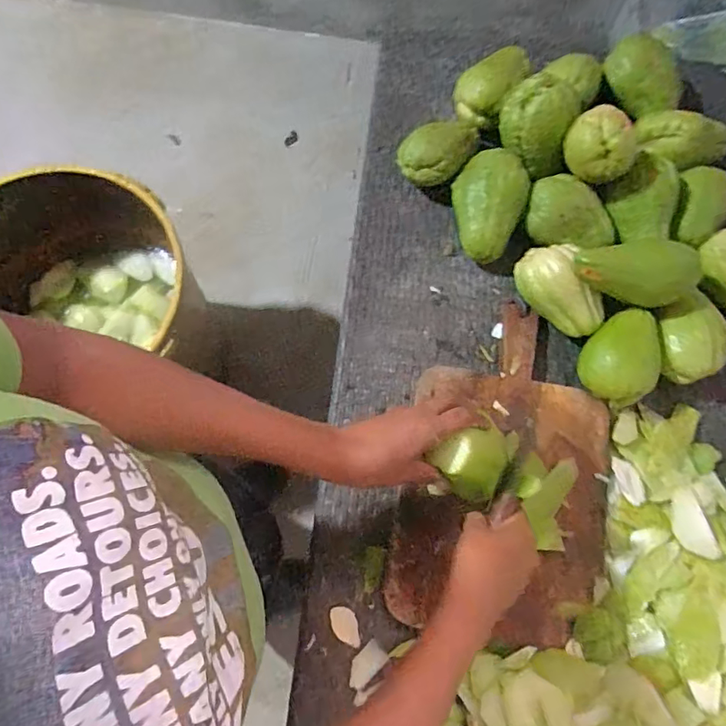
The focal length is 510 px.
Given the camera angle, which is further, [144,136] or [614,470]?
[144,136]

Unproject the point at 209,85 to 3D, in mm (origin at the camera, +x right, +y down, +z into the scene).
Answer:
(-472, -856, 1565)

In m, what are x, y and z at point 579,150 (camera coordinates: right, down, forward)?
(0.254, -0.250, 0.597)

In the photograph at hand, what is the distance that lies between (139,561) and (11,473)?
0.194 feet

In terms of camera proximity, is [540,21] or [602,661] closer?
[602,661]

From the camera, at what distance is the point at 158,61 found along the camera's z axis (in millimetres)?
1561

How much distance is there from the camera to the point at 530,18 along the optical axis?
4.861ft

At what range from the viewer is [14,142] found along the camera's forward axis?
1.675m

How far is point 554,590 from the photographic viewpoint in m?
0.553

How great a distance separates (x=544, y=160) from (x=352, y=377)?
370 mm

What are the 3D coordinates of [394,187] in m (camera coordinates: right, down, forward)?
(0.044, -0.244, 0.706)

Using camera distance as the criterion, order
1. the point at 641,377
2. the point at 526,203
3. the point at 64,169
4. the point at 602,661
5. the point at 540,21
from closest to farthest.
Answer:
the point at 602,661, the point at 641,377, the point at 526,203, the point at 64,169, the point at 540,21

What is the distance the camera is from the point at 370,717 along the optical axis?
0.321 meters

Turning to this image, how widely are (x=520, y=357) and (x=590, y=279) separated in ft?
0.393

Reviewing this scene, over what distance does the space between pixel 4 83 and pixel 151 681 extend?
6.747ft

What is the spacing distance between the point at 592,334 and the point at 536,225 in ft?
0.504

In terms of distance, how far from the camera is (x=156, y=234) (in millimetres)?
1088

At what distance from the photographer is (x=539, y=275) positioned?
2.015 feet

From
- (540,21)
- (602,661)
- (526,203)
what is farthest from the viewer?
(540,21)

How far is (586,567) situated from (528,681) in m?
0.133

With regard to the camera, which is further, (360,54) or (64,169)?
(360,54)

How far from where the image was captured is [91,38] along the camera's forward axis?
1.557 m

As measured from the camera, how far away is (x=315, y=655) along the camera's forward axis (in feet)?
1.838
